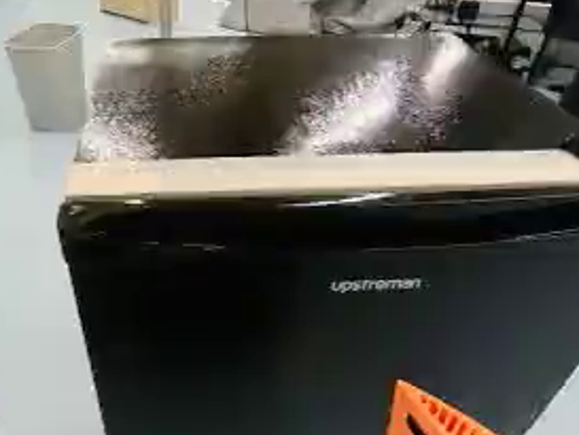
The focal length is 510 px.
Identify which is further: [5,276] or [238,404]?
[5,276]

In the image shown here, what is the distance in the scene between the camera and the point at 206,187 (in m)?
0.382

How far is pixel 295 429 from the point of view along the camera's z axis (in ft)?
1.723

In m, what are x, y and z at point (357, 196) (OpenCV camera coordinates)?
(0.049, -0.014, 0.402)

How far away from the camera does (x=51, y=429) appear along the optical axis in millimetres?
1025

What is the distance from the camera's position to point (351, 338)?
452mm

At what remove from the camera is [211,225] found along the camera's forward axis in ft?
1.215

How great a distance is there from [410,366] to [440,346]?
3.3 cm

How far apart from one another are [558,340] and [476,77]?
0.295 meters

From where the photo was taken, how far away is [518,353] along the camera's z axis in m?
0.508

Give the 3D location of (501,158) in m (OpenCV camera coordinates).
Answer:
(0.171, -0.046, 0.467)

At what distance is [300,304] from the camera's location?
0.417 metres

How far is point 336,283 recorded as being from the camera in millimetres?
410

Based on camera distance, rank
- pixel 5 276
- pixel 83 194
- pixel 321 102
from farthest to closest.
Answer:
pixel 5 276 → pixel 321 102 → pixel 83 194

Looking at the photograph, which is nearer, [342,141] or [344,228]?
[344,228]

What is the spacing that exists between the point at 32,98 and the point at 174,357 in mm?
2119

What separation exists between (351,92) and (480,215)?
0.687 feet

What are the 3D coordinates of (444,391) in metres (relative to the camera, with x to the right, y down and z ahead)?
(0.152, 0.175, 0.526)

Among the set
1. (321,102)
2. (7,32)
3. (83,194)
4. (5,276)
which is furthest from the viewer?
(7,32)

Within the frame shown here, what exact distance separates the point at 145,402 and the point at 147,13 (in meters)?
3.776

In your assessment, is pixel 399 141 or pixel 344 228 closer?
pixel 344 228

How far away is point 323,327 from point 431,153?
0.171 meters

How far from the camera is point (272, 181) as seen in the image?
39.9 centimetres
